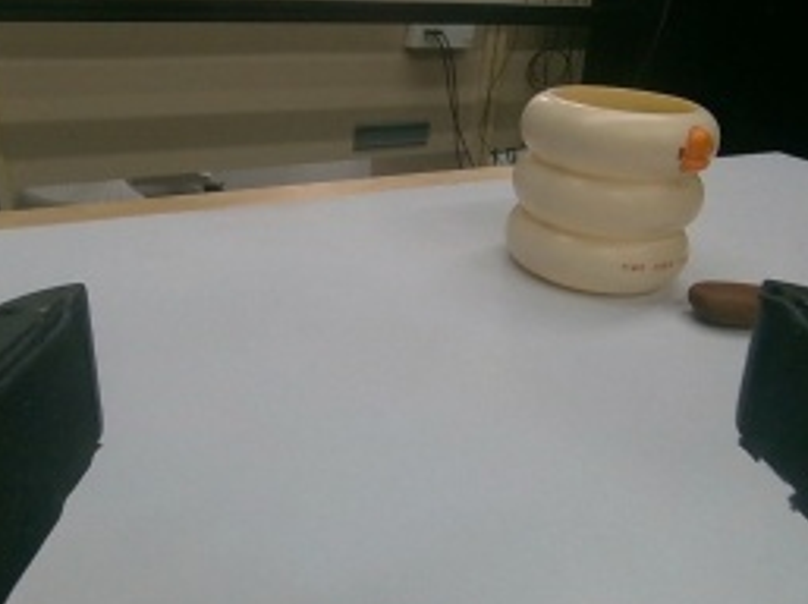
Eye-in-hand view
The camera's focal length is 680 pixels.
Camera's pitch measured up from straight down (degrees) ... 64
